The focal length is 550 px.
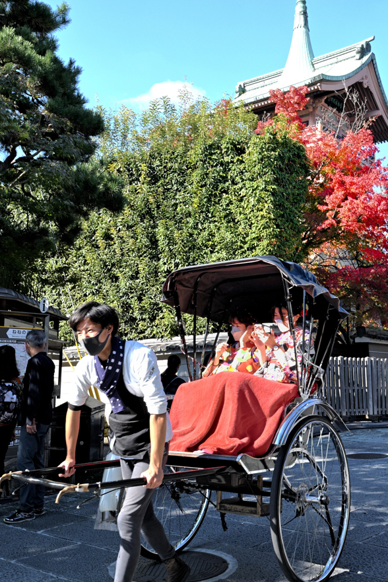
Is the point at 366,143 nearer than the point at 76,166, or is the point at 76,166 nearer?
the point at 76,166

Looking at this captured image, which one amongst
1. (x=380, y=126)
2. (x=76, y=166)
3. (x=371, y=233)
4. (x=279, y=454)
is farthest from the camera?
(x=380, y=126)

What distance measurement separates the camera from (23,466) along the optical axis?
212 inches

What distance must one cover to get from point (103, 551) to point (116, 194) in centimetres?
682

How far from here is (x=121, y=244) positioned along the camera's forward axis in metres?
16.4

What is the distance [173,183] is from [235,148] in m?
2.14

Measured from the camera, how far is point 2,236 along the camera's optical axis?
1006 cm

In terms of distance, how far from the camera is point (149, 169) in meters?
16.5

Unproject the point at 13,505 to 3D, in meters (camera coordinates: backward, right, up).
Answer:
(-5.91, -1.96, -2.33)

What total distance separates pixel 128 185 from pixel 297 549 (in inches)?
539

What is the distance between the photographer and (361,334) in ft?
54.7

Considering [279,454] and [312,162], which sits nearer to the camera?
[279,454]

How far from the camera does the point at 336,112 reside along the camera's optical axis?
23028mm

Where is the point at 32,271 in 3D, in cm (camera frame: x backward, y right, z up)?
(-1166, -343, 42)

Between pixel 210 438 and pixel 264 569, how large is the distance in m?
1.03

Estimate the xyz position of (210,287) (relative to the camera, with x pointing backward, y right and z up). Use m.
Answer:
(-5.34, 0.16, 0.04)

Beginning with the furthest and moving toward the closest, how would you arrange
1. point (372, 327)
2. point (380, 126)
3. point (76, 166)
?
point (380, 126)
point (372, 327)
point (76, 166)

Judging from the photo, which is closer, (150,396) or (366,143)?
(150,396)

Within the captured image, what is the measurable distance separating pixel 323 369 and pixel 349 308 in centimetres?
1218

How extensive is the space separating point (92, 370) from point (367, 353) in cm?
1523

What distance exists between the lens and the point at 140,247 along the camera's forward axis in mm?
15971

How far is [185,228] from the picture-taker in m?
15.3

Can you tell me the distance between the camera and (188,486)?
3.96 meters
